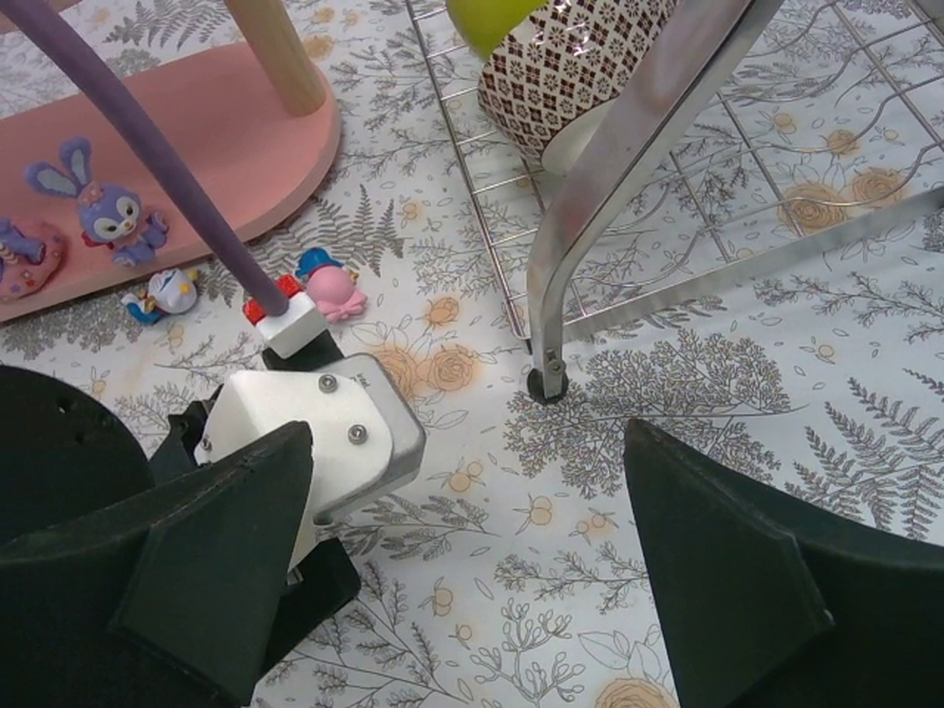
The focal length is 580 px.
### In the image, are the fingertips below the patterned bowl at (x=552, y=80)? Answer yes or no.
yes

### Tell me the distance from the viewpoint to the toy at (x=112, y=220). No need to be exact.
0.34 m

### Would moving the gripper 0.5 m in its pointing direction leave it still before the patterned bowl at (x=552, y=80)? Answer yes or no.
no

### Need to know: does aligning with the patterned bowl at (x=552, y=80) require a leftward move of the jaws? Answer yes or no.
no

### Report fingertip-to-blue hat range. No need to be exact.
0.25 m

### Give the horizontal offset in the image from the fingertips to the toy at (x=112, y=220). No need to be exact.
0.21 m left

